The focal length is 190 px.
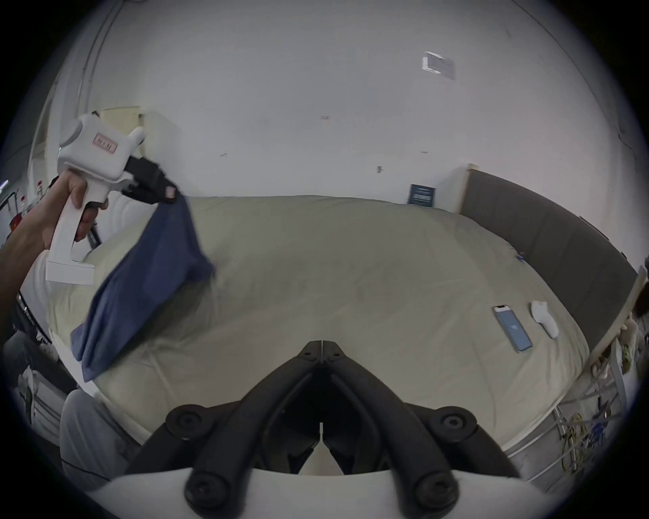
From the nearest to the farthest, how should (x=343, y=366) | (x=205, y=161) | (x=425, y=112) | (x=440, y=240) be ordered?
(x=343, y=366) → (x=440, y=240) → (x=425, y=112) → (x=205, y=161)

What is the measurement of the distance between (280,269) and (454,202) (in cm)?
124.8

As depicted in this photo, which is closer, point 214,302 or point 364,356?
point 364,356

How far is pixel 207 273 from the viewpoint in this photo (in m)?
0.399

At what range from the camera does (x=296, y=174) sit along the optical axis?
3.506 feet

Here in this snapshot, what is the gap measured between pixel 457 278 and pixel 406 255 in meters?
0.166

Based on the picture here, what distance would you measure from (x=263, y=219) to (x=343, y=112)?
76.0cm

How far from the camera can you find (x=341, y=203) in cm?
93.1

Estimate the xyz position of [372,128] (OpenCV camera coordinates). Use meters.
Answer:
(0.272, -0.743, 0.902)

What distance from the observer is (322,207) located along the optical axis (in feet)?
2.807

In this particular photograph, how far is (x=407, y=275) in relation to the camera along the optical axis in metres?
0.457

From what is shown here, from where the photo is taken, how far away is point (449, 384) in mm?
222

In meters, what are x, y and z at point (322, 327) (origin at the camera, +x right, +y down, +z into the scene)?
(-0.004, 0.118, 0.323)

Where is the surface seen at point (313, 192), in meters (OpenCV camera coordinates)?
(-0.067, -0.414, 1.123)

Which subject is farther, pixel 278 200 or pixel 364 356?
pixel 278 200

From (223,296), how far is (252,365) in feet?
0.572

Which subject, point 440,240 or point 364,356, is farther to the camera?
point 440,240

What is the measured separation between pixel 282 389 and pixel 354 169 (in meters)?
1.153

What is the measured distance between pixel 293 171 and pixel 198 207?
58.0cm

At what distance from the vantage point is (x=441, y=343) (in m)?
0.291

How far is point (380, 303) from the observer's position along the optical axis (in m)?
0.376

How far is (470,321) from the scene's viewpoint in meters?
0.328

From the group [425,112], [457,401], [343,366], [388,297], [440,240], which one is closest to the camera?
[343,366]
